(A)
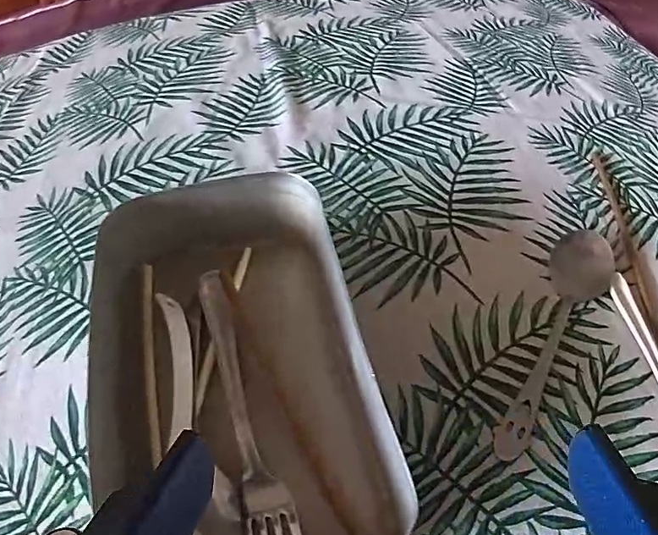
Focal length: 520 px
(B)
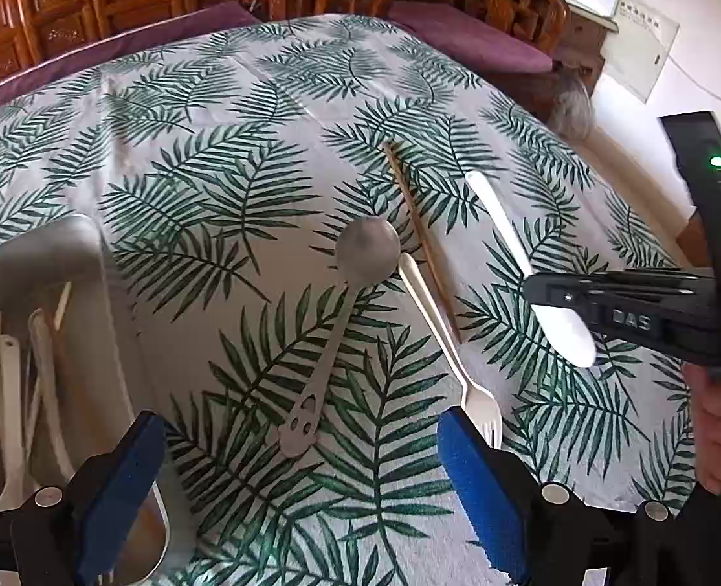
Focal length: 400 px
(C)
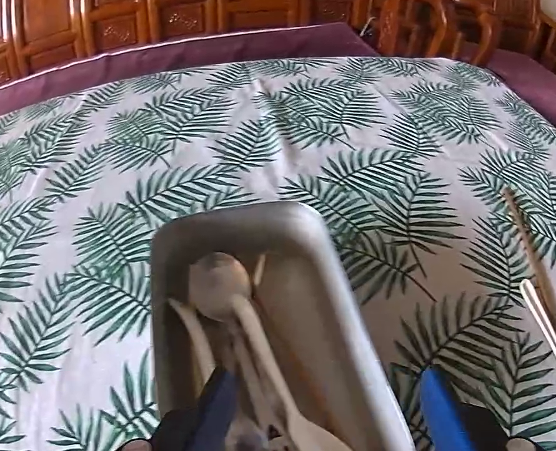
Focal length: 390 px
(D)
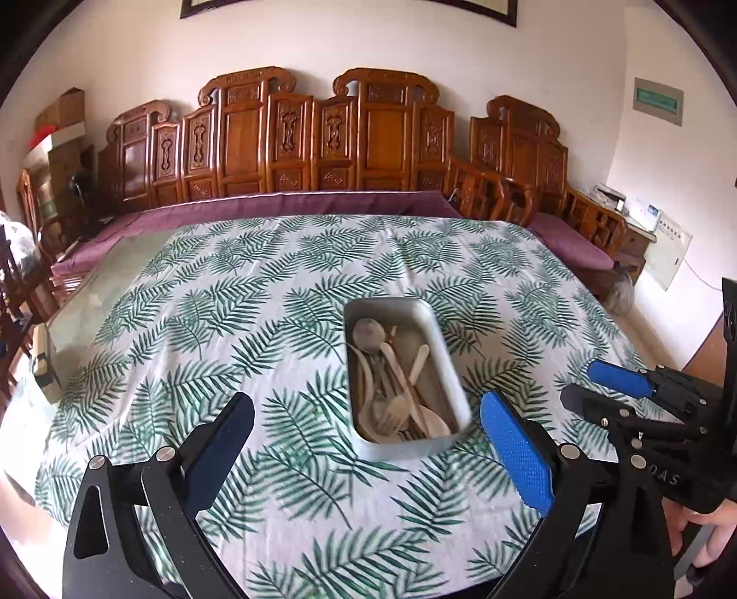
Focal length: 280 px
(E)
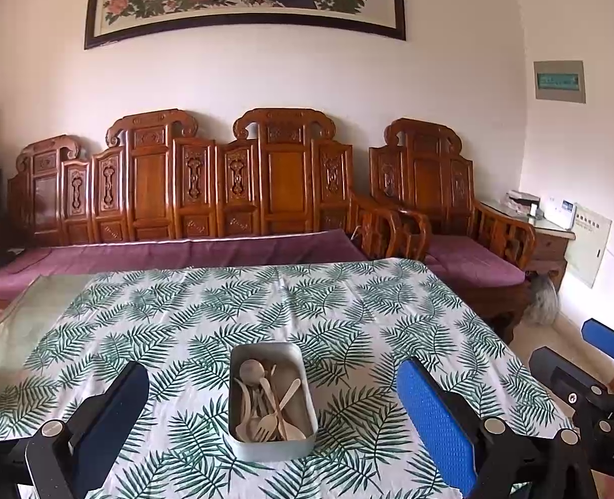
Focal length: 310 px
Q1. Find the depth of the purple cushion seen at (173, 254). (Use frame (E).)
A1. 129.9 centimetres.

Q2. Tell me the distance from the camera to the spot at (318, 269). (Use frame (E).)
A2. 95.3 centimetres.

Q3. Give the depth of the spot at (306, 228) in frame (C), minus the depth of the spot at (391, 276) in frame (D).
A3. -24.8 centimetres.

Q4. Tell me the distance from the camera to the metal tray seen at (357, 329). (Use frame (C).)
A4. 21.8 centimetres.

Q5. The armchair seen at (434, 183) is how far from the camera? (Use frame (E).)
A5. 169.2 centimetres.

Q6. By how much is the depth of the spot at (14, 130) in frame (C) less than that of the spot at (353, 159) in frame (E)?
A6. 114.5 centimetres.

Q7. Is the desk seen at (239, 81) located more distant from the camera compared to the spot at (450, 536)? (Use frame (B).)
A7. Yes.

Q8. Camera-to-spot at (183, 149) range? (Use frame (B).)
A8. 32.4 centimetres.

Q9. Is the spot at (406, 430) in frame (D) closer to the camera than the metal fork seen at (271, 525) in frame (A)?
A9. No.

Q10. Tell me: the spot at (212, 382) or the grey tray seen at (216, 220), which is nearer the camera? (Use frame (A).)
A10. The spot at (212, 382).

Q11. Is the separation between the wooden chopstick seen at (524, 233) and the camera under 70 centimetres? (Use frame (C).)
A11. Yes.

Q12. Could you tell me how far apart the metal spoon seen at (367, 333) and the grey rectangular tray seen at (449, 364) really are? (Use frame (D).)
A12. 12.1 centimetres.

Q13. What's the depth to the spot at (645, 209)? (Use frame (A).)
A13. 35.5 centimetres.

